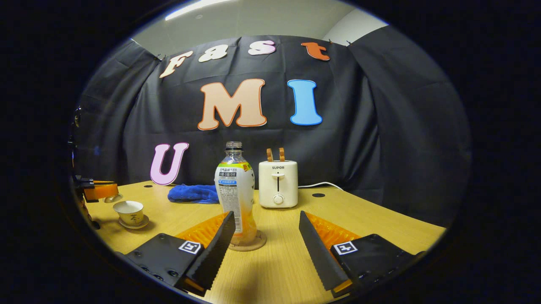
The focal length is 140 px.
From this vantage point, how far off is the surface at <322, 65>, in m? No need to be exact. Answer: 0.65
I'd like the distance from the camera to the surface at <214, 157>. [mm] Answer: 704
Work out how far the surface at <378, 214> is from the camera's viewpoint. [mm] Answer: 246
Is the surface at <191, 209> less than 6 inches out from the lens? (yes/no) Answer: no
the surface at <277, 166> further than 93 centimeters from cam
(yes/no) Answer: no
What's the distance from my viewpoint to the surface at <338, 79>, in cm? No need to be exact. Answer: 62
